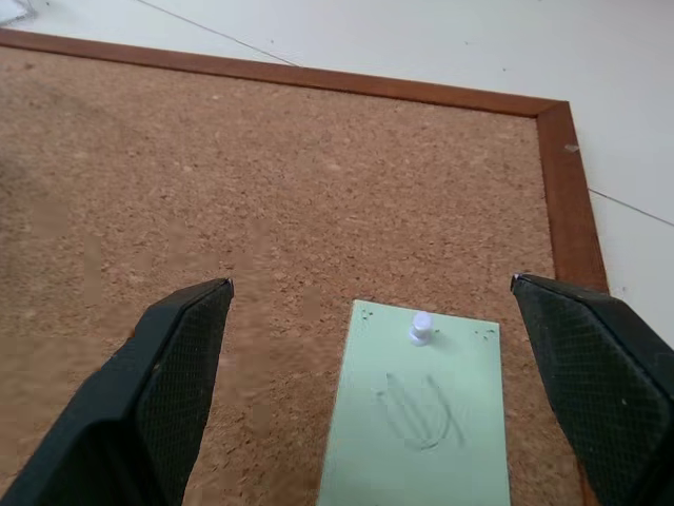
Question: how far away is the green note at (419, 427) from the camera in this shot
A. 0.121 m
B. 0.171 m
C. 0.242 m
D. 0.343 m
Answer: A.

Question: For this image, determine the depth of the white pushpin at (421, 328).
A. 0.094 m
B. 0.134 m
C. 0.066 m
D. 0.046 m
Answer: B.

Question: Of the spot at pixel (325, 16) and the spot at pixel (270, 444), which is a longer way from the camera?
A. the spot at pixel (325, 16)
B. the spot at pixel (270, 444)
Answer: A.

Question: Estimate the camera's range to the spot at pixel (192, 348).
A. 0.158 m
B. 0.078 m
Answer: B.

